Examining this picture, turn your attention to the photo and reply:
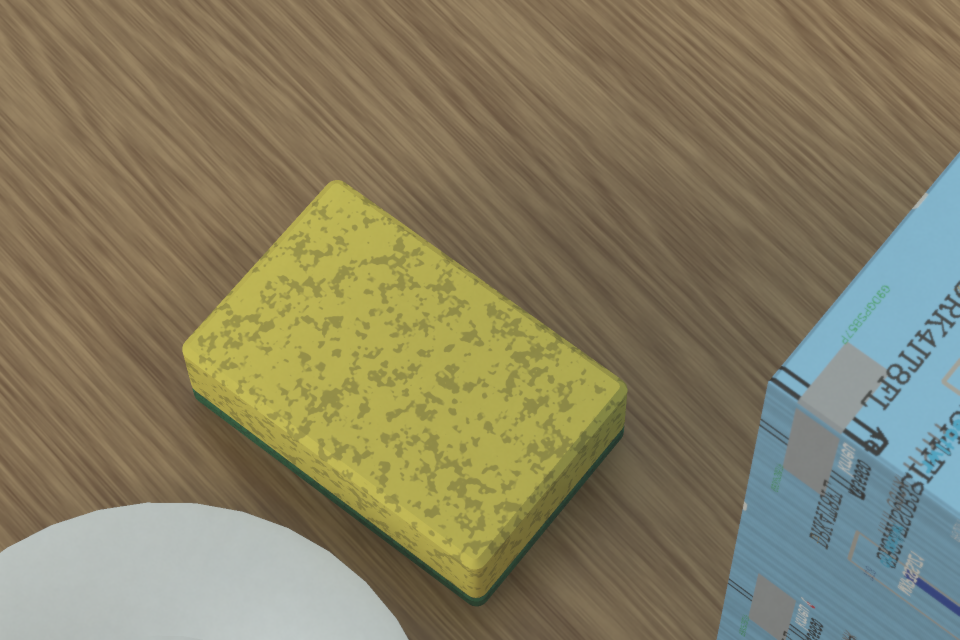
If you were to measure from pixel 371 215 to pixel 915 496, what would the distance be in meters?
0.248

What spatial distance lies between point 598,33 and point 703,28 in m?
0.030

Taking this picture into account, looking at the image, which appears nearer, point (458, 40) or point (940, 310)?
point (940, 310)

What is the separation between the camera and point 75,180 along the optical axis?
801 mm

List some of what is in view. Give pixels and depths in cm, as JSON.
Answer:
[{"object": "sponge", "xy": [406, 391], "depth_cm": 73.9}]

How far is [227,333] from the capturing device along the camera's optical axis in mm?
746

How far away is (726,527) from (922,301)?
0.685 ft

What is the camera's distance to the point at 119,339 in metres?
0.781

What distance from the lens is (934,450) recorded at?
54.5 cm

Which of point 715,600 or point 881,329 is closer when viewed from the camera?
point 881,329

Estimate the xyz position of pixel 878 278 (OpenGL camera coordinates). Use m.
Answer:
(0.077, 0.008, -0.559)

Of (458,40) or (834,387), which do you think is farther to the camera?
(458,40)

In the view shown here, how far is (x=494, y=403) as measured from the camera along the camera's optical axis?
0.737 metres

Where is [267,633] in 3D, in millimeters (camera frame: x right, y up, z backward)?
(-54, -80, -738)

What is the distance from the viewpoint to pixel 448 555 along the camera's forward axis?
72.5 centimetres

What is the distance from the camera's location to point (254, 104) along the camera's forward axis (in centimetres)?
81.0

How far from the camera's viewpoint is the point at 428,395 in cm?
73.9

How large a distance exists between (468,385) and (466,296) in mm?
25
